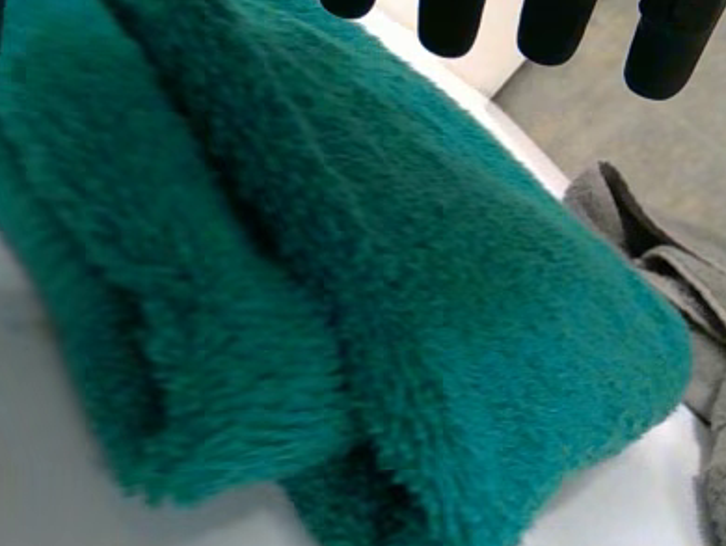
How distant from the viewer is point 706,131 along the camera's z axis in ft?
2.410

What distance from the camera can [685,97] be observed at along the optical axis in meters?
0.757

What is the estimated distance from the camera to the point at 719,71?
741 millimetres

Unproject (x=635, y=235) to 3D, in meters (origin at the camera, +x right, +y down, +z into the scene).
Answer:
(0.179, -0.024, 0.496)

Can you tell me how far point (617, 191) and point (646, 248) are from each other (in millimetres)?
42

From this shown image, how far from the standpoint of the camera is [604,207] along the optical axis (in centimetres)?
49.0

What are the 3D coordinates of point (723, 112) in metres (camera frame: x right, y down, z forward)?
(0.343, -0.152, 0.728)

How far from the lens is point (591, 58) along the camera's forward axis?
2.757ft

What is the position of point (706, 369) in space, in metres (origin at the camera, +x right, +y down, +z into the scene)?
(0.179, 0.051, 0.390)

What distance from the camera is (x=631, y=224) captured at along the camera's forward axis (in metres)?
0.497

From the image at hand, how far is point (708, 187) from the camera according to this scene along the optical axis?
0.720 metres

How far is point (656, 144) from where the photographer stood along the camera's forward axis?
766 mm

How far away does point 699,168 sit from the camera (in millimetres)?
730
